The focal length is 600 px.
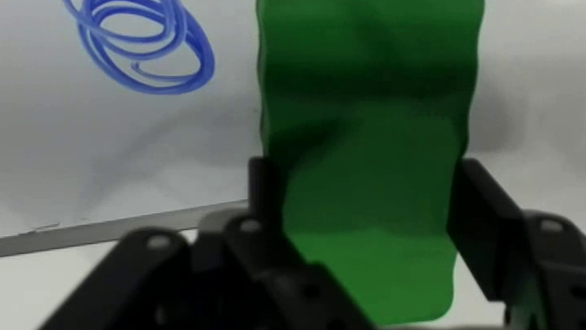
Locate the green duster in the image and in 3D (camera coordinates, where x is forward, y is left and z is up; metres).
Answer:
[370, 46], at (0.149, -0.019, 0.030)

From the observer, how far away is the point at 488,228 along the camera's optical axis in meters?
0.142

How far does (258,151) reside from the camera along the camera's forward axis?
0.293 metres

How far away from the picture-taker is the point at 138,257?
0.111 m

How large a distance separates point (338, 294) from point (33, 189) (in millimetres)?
257

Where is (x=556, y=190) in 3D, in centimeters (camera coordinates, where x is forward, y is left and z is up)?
(30.0, -12.6, -1.2)

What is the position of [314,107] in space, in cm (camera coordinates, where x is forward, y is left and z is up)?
(15.5, -0.5, 1.5)

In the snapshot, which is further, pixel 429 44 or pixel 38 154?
pixel 38 154

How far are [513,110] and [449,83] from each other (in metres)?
0.136

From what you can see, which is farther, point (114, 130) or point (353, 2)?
point (114, 130)

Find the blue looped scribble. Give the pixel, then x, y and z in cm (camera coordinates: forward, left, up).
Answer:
(172, 24), at (25.8, 5.3, 6.2)

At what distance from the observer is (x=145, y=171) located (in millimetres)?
302

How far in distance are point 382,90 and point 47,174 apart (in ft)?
0.702

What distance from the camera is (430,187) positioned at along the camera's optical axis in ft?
0.548

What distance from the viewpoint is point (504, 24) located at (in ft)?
0.840

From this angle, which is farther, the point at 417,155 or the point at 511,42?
the point at 511,42

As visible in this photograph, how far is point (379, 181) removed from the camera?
6.53 inches

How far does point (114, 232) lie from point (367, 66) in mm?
218

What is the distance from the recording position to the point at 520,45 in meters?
0.261
